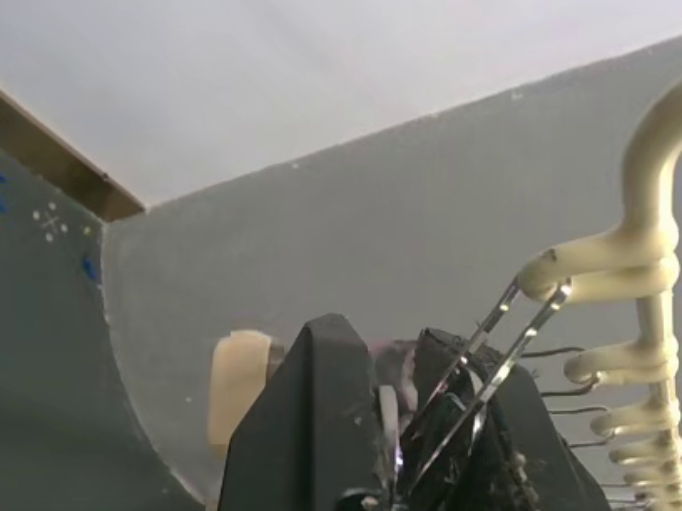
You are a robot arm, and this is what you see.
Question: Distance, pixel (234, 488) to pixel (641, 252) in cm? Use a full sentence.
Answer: The direct distance between pixel (234, 488) and pixel (641, 252) works out to 6.3 centimetres.

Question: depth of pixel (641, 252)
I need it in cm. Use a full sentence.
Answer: Pixel (641, 252) lies at roughly 9.0 centimetres from the camera.

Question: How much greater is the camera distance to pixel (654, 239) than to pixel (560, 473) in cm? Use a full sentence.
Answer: In this image, pixel (654, 239) is behind pixel (560, 473) by roughly 2.4 centimetres.

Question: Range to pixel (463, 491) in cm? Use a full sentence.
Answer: Along the camera's viewing axis, pixel (463, 491) is 7.1 centimetres out.

